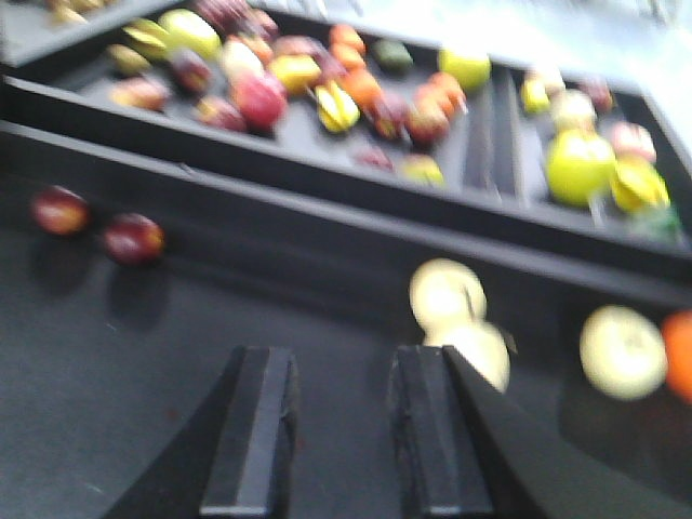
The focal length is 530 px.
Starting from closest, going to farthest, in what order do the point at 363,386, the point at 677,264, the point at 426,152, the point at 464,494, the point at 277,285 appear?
the point at 464,494
the point at 363,386
the point at 277,285
the point at 677,264
the point at 426,152

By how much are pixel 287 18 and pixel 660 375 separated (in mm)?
1153

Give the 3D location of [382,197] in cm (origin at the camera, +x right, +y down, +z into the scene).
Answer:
(5.3, -6.6, 75.7)

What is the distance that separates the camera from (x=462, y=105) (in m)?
1.079

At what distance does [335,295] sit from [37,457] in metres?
0.336

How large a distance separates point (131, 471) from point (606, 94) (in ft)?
3.869

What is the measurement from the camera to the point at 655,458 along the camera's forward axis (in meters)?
0.520

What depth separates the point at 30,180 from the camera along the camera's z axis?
0.739 m

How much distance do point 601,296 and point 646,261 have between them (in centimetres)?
13.4

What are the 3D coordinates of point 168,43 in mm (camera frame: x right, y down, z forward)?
(-347, -392, 1051)

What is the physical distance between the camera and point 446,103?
102.2 centimetres

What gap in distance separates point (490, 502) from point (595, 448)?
0.517 meters

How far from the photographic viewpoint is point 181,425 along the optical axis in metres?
0.484

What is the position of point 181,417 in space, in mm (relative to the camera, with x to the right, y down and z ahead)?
(-150, 159, 490)

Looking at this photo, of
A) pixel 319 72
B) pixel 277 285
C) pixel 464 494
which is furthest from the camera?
pixel 319 72

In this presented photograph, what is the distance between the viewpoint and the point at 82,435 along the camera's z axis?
464mm

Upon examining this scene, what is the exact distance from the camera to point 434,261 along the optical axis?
26.15 inches

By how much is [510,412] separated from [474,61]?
1220mm

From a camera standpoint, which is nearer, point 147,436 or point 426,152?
point 147,436

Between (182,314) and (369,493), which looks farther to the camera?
(182,314)

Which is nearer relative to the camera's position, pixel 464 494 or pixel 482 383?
pixel 464 494

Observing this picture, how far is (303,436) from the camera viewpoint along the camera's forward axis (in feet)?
1.611

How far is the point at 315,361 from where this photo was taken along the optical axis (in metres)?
0.562
